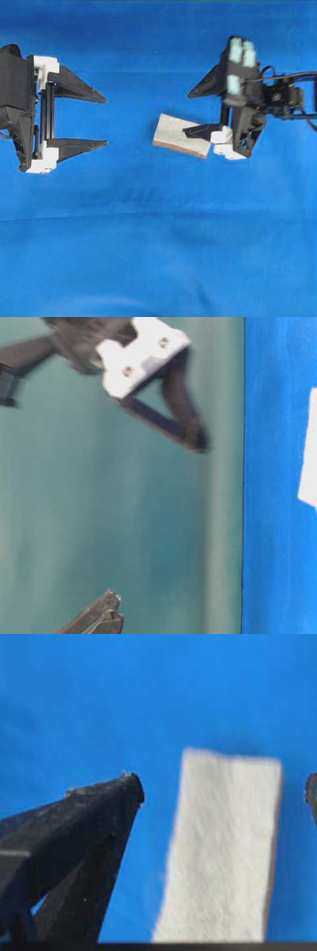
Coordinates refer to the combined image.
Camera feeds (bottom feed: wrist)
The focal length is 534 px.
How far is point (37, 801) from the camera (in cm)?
31.3
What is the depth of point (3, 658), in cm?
34.1
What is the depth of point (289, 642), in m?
0.34
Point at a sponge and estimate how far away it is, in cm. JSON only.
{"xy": [222, 845], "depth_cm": 28.1}
